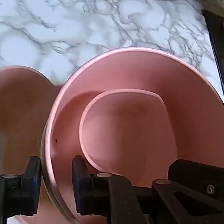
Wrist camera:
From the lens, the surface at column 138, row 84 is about 16.8 cm away.
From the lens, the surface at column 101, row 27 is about 40.6 cm away.
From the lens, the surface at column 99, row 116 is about 16.8 cm away.
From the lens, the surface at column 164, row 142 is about 18.0 cm away.
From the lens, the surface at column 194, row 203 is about 8.8 cm away.
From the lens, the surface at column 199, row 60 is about 45.9 cm away.
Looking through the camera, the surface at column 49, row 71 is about 33.6 cm away.
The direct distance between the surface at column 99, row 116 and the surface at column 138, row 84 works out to 3.1 cm.
